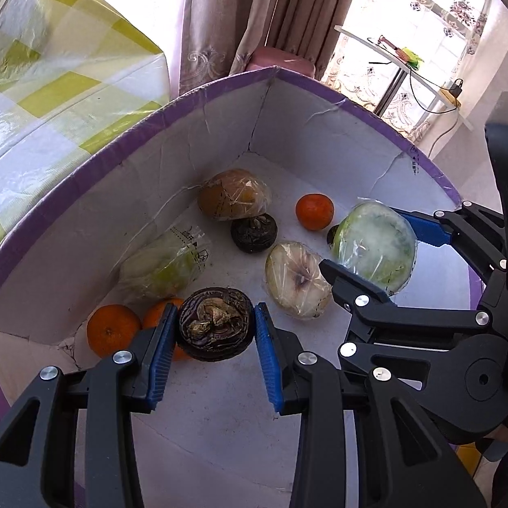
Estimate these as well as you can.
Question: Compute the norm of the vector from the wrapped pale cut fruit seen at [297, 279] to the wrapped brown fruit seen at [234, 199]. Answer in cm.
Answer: approx. 8.0cm

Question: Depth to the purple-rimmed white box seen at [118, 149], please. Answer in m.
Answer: approx. 0.114m

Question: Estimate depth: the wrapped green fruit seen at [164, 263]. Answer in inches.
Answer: approx. 6.0in

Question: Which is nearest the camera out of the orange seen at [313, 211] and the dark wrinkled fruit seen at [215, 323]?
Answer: the dark wrinkled fruit

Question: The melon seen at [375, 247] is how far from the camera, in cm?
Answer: approx. 12.9cm

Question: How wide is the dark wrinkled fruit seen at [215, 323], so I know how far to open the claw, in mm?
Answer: approx. 34mm

